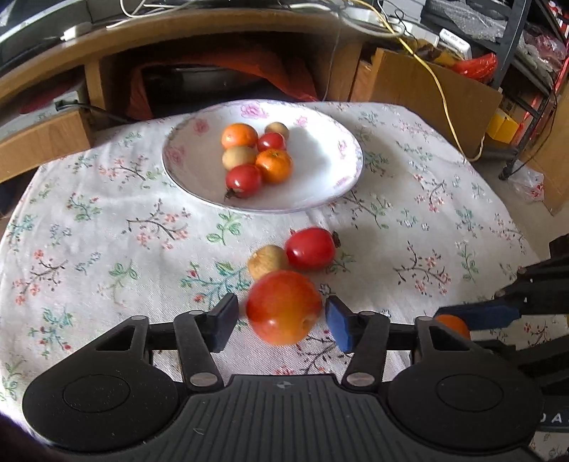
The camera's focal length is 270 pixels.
**Would the cardboard box near column 426, row 89 sit on the right once the photo is rotated through 180 degrees?
Options: no | yes**
no

**Pulling the cardboard box near column 426, row 89 toward the side edge of the photo it's farthest from: left or right?
Options: left | right**
left

